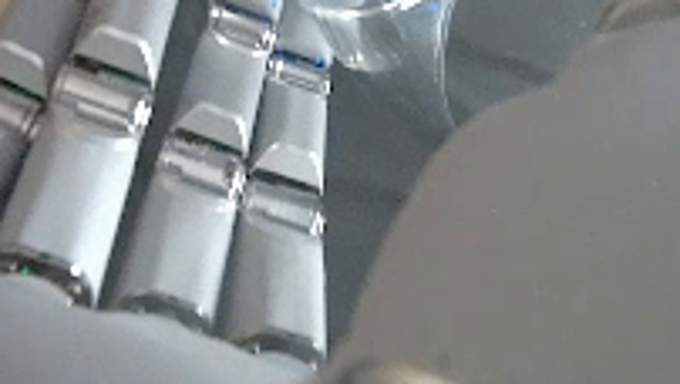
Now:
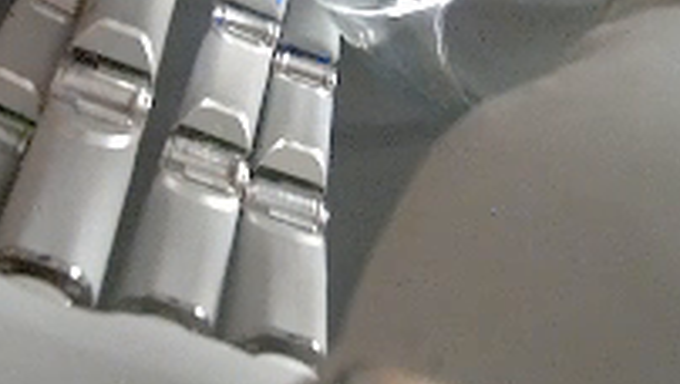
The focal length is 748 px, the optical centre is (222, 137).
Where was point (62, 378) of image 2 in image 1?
moved
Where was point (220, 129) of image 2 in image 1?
moved
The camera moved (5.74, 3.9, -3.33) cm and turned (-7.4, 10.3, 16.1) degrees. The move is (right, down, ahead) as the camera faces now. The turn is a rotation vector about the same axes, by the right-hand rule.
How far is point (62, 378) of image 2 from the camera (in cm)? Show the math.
Match in image 1: it moved, so can't triangulate
Depth: about 7.0 cm
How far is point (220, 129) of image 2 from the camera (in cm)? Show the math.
Match in image 1: it moved, so can't triangulate
Depth: about 12.6 cm
